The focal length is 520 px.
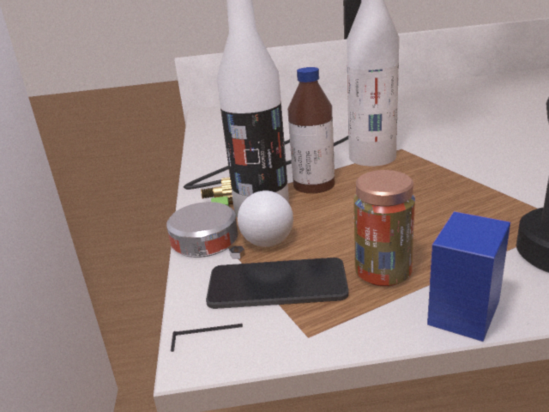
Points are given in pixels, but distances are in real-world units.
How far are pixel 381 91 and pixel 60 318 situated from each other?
34.07 inches

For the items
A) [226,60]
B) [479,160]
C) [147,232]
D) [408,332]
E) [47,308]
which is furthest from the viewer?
[147,232]

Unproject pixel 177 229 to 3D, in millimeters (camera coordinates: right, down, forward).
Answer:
(-114, 28, 617)

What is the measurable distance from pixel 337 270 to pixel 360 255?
0.123 feet

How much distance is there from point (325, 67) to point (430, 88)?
23.8 centimetres

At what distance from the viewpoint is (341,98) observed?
1158mm

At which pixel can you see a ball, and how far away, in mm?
[265,219], 592 mm

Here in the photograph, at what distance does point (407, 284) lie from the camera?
0.543 m

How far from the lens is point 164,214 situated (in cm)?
254.5

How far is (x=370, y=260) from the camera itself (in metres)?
0.529

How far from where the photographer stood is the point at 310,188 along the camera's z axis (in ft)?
2.448

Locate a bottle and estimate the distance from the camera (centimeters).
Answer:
(310, 135), 70.8 centimeters

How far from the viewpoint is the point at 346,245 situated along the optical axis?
2.031ft

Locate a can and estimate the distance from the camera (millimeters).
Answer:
[202,229], 611 millimeters

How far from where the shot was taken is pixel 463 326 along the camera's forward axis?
464mm

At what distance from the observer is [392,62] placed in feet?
2.464

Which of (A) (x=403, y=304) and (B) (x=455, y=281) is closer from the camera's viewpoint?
(B) (x=455, y=281)

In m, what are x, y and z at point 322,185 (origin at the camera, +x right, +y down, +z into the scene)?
(0.068, -0.029, 0.745)

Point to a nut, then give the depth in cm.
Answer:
(237, 252), 61.0 cm

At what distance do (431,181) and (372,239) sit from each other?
10.95 inches

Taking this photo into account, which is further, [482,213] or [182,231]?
[482,213]
